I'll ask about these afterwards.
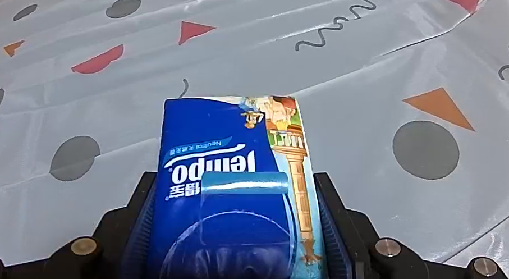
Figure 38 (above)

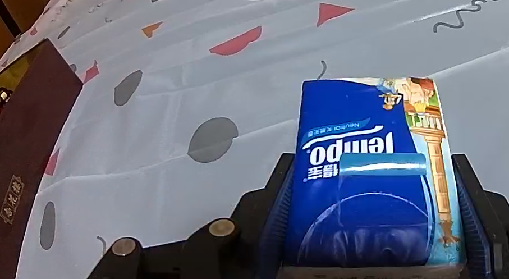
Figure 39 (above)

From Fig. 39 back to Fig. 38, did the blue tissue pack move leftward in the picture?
yes
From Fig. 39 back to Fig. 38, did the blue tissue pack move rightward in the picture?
no
